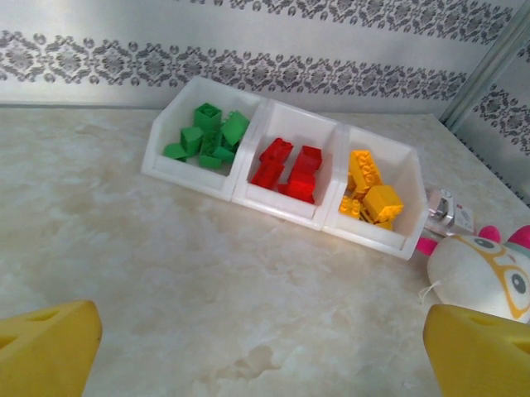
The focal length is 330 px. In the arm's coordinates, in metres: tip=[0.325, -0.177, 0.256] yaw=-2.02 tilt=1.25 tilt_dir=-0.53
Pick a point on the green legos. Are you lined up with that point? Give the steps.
Green legos: pixel (207, 136)
Spot straight below the gripper: below the picture
Error right in the picture ≈ -0.034 m
Error up in the picture ≈ 0.375 m
Picture right, in the arm's axes = (cos(yaw), sin(yaw)) = (cos(-2.02), sin(-2.02)) = (-0.434, -0.901)
Picture up, in the arm's axes = (-sin(yaw), cos(yaw)) = (0.901, -0.434)
Move = error right × picture right + error up × picture up = -0.034 × (-0.434, -0.901) + 0.375 × (0.901, -0.434) = (0.353, -0.132) m
New position = tip + move = (0.325, -0.177) + (0.353, -0.132) = (0.678, -0.309) m
Length of the move = √(0.353² + (-0.132)²) = 0.377 m
Lined up (within 0.02 m)? 0.377 ≥ 0.02, so no
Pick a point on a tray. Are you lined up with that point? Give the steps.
Tray: pixel (246, 175)
Spot straight below the gripper: below the picture
Error right in the picture ≈ 0.023 m
Error up in the picture ≈ 0.268 m
Picture right, in the arm's axes = (cos(yaw), sin(yaw)) = (cos(-2.02), sin(-2.02)) = (-0.434, -0.901)
Picture up, in the arm's axes = (-sin(yaw), cos(yaw)) = (0.901, -0.434)
Move = error right × picture right + error up × picture up = 0.023 × (-0.434, -0.901) + 0.268 × (0.901, -0.434) = (0.231, -0.137) m
New position = tip + move = (0.325, -0.177) + (0.231, -0.137) = (0.556, -0.314) m
Length of the move = √(0.231² + (-0.137)²) = 0.269 m
Lined up (within 0.02 m)? 0.269 ≥ 0.02, so no
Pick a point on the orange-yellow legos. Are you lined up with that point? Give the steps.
Orange-yellow legos: pixel (373, 191)
Spot straight below the gripper: below the picture
Error right in the picture ≈ 0.200 m
Error up in the picture ≈ 0.285 m
Picture right, in the arm's axes = (cos(yaw), sin(yaw)) = (cos(-2.02), sin(-2.02)) = (-0.434, -0.901)
Picture up, in the arm's axes = (-sin(yaw), cos(yaw)) = (0.901, -0.434)
Move = error right × picture right + error up × picture up = 0.200 × (-0.434, -0.901) + 0.285 × (0.901, -0.434) = (0.170, -0.304) m
New position = tip + move = (0.325, -0.177) + (0.170, -0.304) = (0.495, -0.481) m
Length of the move = √(0.170² + (-0.304)²) = 0.348 m
Lined up (within 0.02 m)? 0.348 ≥ 0.02, so no
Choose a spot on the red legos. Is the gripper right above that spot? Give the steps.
Red legos: pixel (303, 174)
Spot straight below the gripper: below the picture
Error right in the picture ≈ 0.099 m
Error up in the picture ≈ 0.289 m
Picture right, in the arm's axes = (cos(yaw), sin(yaw)) = (cos(-2.02), sin(-2.02)) = (-0.434, -0.901)
Picture up, in the arm's axes = (-sin(yaw), cos(yaw)) = (0.901, -0.434)
Move = error right × picture right + error up × picture up = 0.099 × (-0.434, -0.901) + 0.289 × (0.901, -0.434) = (0.217, -0.215) m
New position = tip + move = (0.325, -0.177) + (0.217, -0.215) = (0.542, -0.392) m
Length of the move = √(0.217² + (-0.215)²) = 0.305 m
Lined up (within 0.02 m)? 0.305 ≥ 0.02, so no
